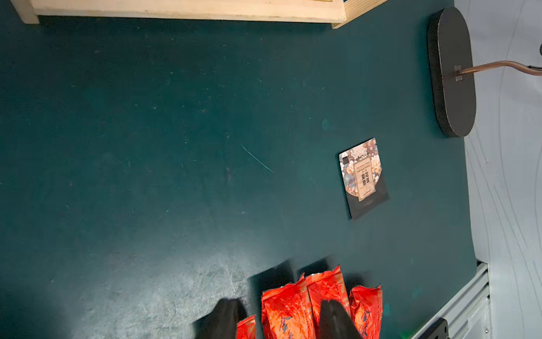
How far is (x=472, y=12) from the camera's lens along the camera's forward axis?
1.656 ft

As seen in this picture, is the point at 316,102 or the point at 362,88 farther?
the point at 362,88

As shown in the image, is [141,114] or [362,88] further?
[362,88]

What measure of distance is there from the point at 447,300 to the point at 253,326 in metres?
0.418

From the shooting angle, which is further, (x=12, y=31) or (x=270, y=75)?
(x=270, y=75)

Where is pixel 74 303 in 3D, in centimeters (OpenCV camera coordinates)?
(-14.3, 9.2, 20.0)

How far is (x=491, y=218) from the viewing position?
548 mm

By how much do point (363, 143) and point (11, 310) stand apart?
0.368 meters

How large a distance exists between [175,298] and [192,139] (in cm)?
13.1

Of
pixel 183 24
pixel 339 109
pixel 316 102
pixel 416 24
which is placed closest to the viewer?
pixel 183 24

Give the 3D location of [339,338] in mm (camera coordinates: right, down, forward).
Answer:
(20, 45, 76)

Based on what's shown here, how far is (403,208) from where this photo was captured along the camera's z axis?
16.23 inches

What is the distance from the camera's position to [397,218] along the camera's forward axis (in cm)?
40.5

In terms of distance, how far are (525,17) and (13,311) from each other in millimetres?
756

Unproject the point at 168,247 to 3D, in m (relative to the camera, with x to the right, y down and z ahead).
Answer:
(-0.088, 0.063, 0.233)

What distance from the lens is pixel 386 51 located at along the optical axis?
0.387 m

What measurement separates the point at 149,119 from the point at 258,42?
13.3 centimetres

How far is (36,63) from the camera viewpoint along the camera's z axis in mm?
188

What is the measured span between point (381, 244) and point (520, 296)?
41.4 cm

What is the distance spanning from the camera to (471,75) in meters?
0.485

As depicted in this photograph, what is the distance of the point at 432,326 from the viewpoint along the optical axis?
0.451 m

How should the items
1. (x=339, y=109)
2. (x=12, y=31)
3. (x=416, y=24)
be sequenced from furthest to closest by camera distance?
1. (x=416, y=24)
2. (x=339, y=109)
3. (x=12, y=31)

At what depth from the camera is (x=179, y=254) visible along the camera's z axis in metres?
0.238
